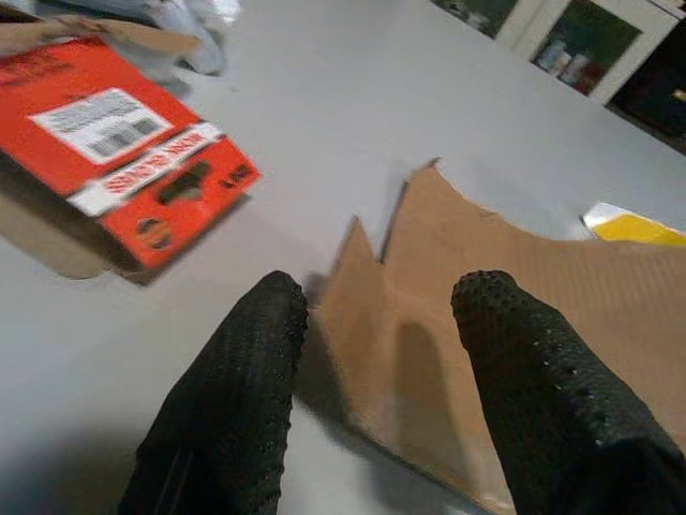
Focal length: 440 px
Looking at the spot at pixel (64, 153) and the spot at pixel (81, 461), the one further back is the spot at pixel (64, 153).
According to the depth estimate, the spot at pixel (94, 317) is 9.5 cm from the camera.
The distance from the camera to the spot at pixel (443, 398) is 11.6 cm.
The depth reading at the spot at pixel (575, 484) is 5.9 cm.
